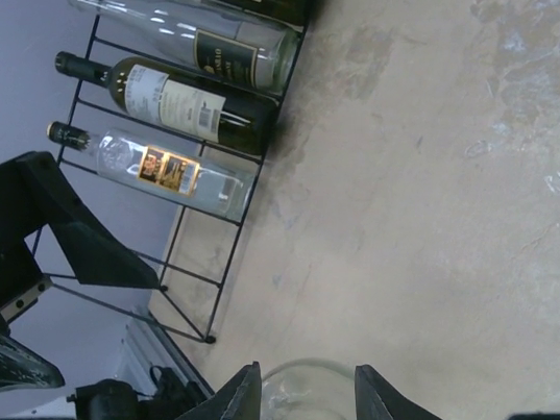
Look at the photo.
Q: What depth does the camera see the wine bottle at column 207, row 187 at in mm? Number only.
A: 573
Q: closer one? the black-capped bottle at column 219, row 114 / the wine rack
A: black-capped bottle
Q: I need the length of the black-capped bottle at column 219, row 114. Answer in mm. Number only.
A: 299
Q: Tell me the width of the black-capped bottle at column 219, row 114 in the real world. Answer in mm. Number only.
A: 72
